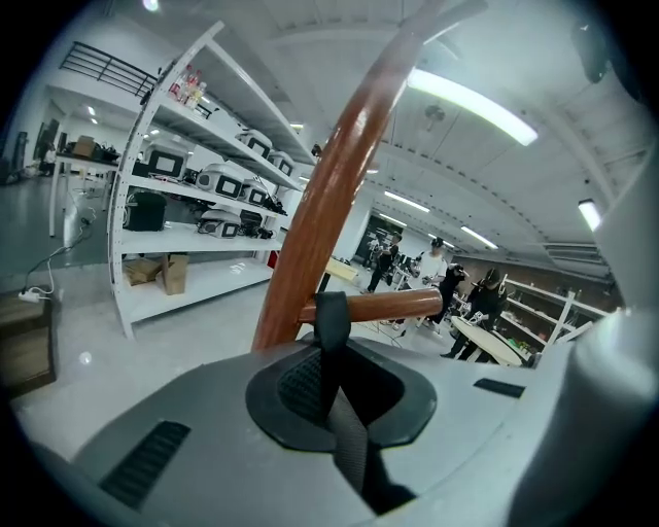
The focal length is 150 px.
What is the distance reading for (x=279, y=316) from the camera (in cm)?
9.5

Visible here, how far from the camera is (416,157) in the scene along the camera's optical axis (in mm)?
2040

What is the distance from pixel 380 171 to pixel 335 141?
161.83 inches

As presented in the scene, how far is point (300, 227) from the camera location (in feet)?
0.289

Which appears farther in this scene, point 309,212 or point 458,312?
point 458,312

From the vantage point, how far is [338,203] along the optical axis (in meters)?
0.084

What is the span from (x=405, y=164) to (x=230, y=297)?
364.3 cm

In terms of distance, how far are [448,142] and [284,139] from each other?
214.1 centimetres

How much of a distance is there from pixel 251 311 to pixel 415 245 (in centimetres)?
506.0

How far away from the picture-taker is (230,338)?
1057 millimetres

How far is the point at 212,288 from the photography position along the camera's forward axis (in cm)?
124.7

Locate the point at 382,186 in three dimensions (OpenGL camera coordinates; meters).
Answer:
(1.460, 2.197, -4.211)

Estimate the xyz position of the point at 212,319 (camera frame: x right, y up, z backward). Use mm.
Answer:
(-1058, -515, -1124)

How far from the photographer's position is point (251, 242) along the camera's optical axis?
5.294 feet

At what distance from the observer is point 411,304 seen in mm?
81

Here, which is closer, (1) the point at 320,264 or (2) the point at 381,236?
(1) the point at 320,264

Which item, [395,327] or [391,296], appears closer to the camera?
[391,296]

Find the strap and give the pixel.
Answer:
(339,412)
